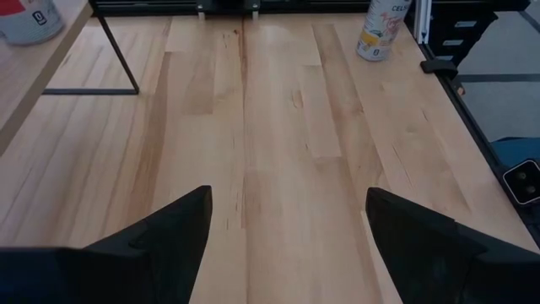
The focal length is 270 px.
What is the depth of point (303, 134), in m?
0.39
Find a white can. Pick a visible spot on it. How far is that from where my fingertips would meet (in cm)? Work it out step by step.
Where the fingertips would meet: pixel (297, 202), depth ≈ 11.0 cm
White can: pixel (386, 12), depth ≈ 40.9 cm
Ahead = object depth − fingertip depth = 40.9 − 11.0 = 29.9 cm
Right of the fingertips ≈ 16.4 cm
Down from the fingertips ≈ -23.4 cm
Total distance = √(ahead² + right² + down²) = √(29.9² + 16.4² + (-23.4)²) = 41.4 cm
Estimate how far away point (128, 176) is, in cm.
34.6
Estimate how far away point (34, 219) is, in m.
0.31
